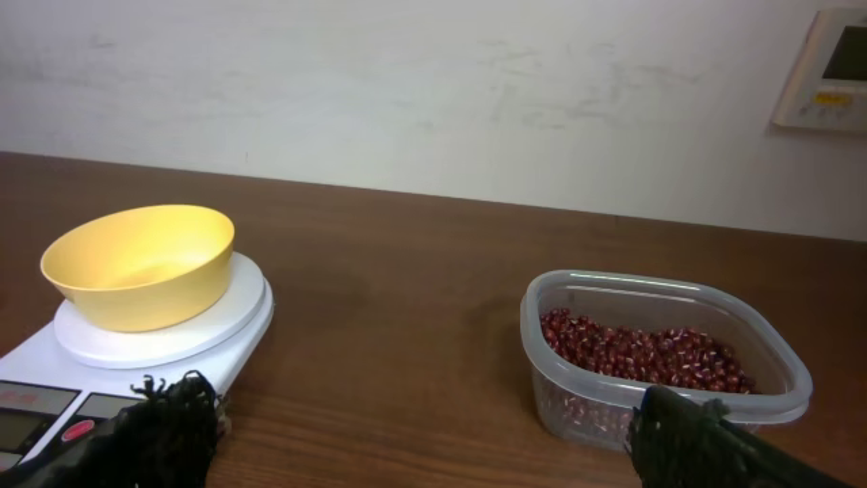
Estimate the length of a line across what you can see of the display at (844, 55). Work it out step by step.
Physical size ≈ 5.2 cm
Opposite edges: (844, 29), (844, 79)
Apparent size = 79 − 29 = 50 px
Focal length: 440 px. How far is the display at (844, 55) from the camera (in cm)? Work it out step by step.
Depth = focal length × physical size / apparent size = 440 × 5.2 / 50 = 45.8 cm
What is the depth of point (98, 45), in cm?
59.5
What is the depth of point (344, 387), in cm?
31.8
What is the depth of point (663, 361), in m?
0.30
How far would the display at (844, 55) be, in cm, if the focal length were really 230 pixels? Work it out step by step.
Depth = focal length × physical size / apparent size = 230 × 5.2 / 50 = 23.9 cm
